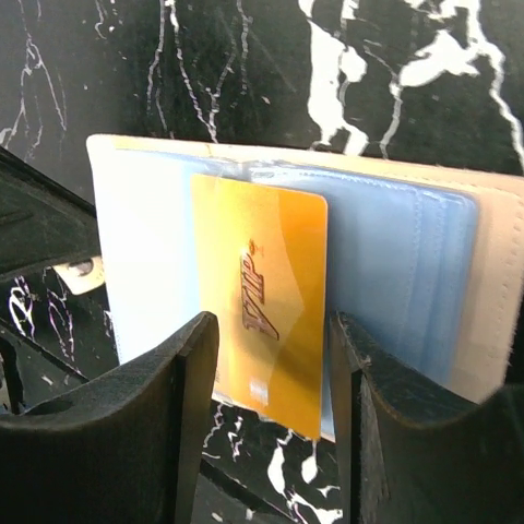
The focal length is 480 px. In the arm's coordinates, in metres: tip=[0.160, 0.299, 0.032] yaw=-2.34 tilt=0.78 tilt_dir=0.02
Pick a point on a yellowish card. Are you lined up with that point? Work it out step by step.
Yellowish card: pixel (261, 224)
Going straight down, the gripper lands at: (278, 318)
Error right in the image ≈ -0.006 m
Error up in the image ≈ 0.031 m
Image right, in the arm's axes = (cos(yaw), sin(yaw)) = (cos(-2.34), sin(-2.34)) = (-0.696, -0.718)
Image up, in the arm's axes = (-sin(yaw), cos(yaw)) = (0.718, -0.696)
Move = error right * image right + error up * image up = -0.006 * (-0.696, -0.718) + 0.031 * (0.718, -0.696) = (0.026, -0.017) m
Target = tip + move = (0.160, 0.299) + (0.026, -0.017) = (0.186, 0.282) m
Length of the move = sqrt(0.026^2 + (-0.017)^2) = 0.031 m
Lined up (within 0.02 m)? 0.031 >= 0.02, so no
